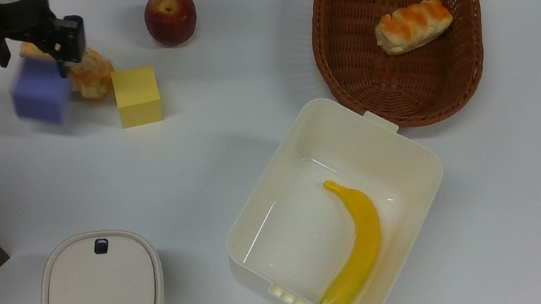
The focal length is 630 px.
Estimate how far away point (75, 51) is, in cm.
73.6
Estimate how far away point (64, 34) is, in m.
0.719
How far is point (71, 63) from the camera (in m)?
0.786
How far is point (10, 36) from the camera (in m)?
0.731
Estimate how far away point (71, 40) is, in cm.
71.6
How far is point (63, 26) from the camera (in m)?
0.710
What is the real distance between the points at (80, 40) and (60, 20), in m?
0.034
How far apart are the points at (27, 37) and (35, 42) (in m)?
0.013
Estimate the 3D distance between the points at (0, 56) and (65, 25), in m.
0.119
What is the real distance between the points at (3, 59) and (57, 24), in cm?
11.9
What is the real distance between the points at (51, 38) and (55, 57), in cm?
2.3
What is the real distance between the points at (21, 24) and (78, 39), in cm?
7.5
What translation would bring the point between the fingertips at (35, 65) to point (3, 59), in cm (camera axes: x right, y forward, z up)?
-3.5, -1.8, 0.6
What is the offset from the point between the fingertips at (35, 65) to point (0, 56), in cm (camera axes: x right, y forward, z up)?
-3.6, -2.7, 0.8
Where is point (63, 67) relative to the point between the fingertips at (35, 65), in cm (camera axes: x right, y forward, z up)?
4.1, -2.6, -0.6
